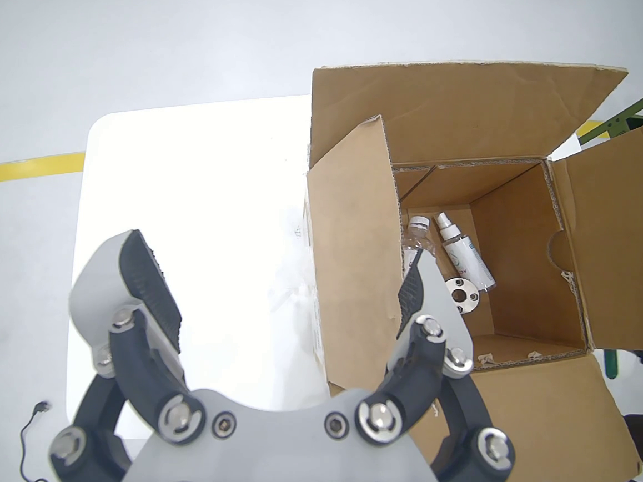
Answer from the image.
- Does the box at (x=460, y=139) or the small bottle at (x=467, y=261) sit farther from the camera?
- The small bottle
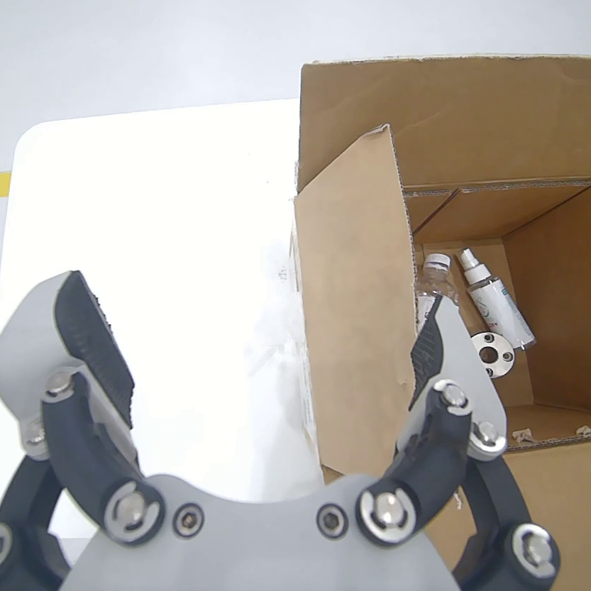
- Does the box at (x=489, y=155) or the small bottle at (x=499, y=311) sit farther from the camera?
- The small bottle
